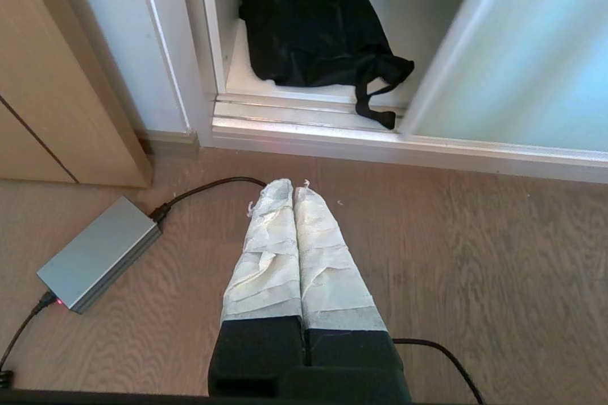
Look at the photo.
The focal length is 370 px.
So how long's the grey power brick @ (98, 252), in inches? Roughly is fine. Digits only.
9
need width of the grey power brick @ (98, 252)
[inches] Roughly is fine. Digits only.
4
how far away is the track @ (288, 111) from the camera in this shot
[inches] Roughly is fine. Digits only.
32
